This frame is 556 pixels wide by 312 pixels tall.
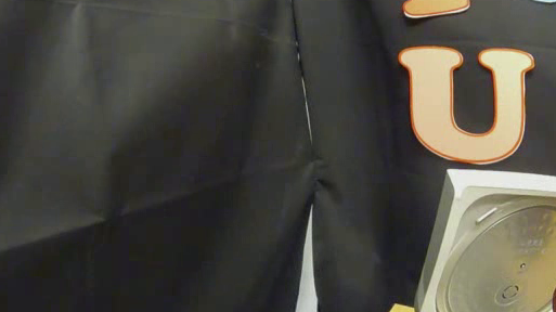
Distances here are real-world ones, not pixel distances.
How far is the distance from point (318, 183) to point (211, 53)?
0.559 metres

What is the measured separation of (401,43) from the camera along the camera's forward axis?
0.855m

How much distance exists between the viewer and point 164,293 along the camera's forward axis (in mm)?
587

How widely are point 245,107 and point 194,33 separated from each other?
0.233 meters

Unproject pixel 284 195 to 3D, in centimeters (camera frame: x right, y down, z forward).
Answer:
(1.9, 12.1, 93.5)

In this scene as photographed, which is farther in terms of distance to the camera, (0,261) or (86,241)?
(86,241)

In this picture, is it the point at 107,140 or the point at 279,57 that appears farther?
the point at 279,57

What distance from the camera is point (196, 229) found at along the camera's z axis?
66.0 centimetres

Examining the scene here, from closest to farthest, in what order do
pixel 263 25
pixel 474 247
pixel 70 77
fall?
pixel 474 247 < pixel 70 77 < pixel 263 25

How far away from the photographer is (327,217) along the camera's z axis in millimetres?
1045

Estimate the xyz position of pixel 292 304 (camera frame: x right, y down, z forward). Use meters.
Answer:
(0.061, 0.584, 1.102)

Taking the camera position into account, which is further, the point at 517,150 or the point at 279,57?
the point at 279,57

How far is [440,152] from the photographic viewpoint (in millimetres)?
812

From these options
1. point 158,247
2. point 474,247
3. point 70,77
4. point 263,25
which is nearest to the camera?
point 474,247

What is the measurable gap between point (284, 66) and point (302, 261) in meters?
0.710

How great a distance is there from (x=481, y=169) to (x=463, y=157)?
0.058 meters

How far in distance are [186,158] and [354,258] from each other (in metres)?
0.666

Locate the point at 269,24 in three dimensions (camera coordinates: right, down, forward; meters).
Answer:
(-0.014, -0.422, 0.911)

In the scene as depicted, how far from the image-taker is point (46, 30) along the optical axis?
1.307 feet

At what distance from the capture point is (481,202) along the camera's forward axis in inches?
11.78

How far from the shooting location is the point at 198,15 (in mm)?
679

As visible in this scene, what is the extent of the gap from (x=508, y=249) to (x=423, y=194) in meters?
0.566

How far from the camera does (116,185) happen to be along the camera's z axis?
1.633 ft
